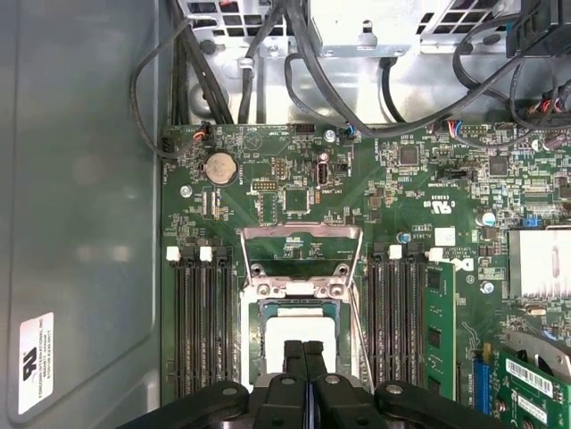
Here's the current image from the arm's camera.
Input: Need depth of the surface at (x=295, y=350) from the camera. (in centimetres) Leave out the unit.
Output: 13.9
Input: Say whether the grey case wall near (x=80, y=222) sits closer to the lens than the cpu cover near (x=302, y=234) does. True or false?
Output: true
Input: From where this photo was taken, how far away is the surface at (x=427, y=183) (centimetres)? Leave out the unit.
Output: 23.0
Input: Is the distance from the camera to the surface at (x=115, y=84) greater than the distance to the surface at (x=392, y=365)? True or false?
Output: false
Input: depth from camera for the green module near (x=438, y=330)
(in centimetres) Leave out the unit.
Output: 20.4
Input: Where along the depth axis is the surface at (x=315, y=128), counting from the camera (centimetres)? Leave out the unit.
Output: 22.9
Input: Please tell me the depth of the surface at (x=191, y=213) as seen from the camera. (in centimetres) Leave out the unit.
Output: 23.2
